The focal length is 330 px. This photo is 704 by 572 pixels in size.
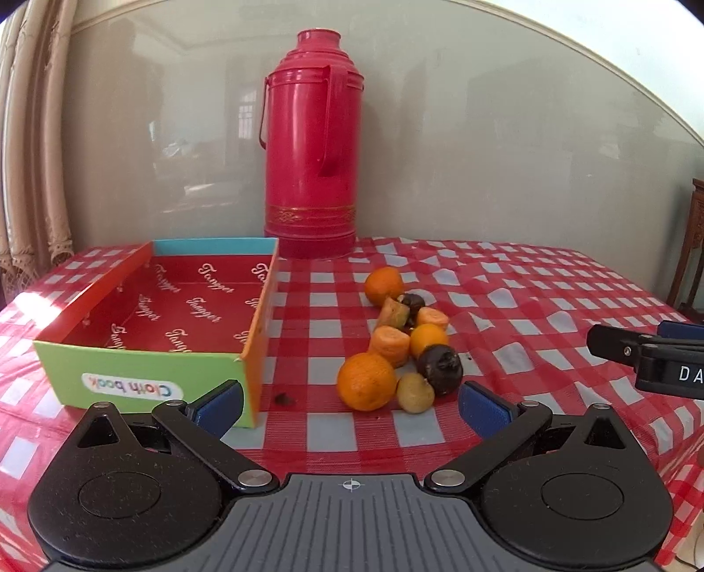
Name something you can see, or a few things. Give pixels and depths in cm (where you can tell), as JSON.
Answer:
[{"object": "small yellow-brown fruit", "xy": [415, 393], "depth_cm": 20.7}, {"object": "tall red thermos", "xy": [312, 145], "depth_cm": 41.1}, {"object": "wooden chair", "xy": [693, 243]}, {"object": "dark round fruit", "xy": [440, 363], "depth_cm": 22.1}, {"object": "red checked tablecloth", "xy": [549, 308], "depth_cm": 36.0}]

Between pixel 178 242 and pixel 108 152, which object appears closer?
pixel 178 242

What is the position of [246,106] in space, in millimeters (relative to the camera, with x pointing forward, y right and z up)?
(504, -194, 363)

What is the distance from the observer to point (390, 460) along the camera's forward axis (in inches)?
7.01

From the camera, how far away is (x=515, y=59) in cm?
49.6

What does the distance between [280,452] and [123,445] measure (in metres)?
0.129

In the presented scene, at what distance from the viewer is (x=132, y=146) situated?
1.619 feet

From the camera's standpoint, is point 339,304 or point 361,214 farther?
point 361,214

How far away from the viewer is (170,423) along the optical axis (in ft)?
0.257

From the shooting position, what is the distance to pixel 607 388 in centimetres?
22.9

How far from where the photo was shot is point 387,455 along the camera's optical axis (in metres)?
0.182

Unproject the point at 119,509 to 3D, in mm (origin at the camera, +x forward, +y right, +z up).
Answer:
(41, -44, -39)

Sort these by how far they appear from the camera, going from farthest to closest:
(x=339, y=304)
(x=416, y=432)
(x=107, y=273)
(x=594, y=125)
(x=594, y=125)
(x=339, y=304)
(x=107, y=273)
(x=416, y=432)

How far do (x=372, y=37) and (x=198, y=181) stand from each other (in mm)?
434

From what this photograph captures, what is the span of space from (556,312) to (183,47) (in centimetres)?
77.0

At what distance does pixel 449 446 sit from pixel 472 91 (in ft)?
2.127

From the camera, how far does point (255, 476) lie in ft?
0.200

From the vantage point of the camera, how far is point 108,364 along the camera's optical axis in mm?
155
